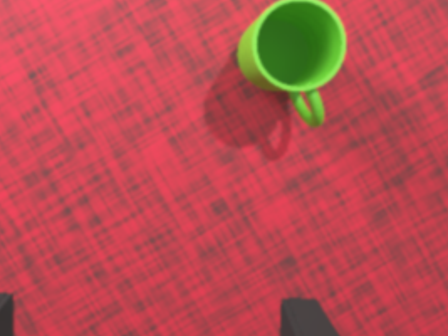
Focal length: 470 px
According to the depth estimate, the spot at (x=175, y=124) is 46.1 cm from the camera.
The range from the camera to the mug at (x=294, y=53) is 45.4 cm.
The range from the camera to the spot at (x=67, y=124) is 45.2 cm.
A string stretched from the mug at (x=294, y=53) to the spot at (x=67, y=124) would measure 23.5 cm.
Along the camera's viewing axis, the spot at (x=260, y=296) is 49.7 cm out.
